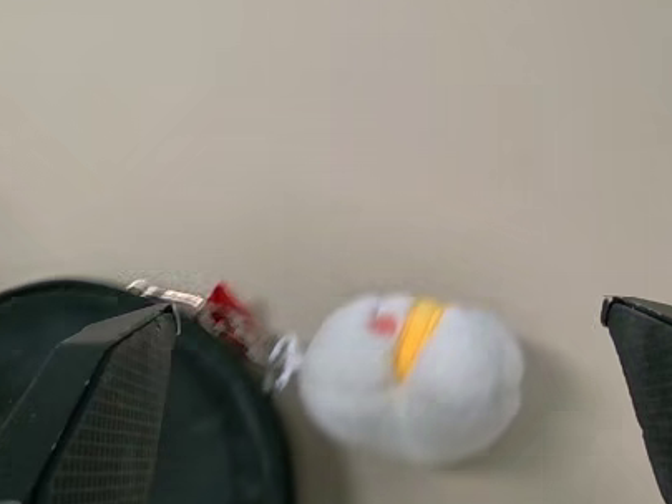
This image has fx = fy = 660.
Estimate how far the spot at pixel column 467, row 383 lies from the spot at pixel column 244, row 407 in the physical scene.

Straight line: 7 centimetres.

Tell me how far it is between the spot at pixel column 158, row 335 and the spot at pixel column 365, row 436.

My estimate is 11 centimetres.

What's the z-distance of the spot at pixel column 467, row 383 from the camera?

18 centimetres.

